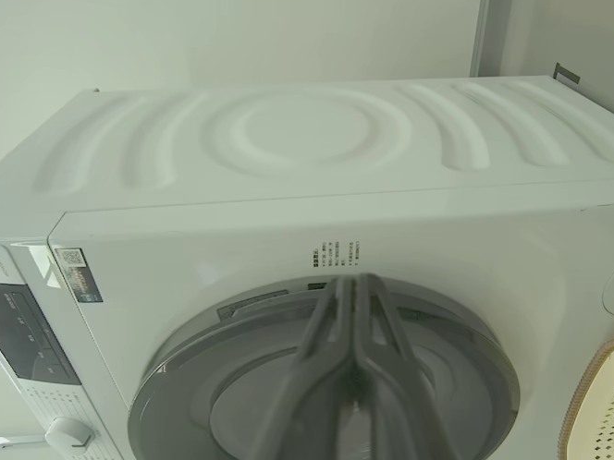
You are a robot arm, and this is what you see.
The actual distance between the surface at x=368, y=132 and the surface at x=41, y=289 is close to 34 centimetres.
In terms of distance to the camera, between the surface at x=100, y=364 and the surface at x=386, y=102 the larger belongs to the surface at x=386, y=102.
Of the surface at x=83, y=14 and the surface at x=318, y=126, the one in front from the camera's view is the surface at x=318, y=126.
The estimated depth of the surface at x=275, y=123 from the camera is 53 centimetres.
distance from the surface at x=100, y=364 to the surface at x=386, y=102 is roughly 43 centimetres
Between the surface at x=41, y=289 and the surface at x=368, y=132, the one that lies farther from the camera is the surface at x=368, y=132.
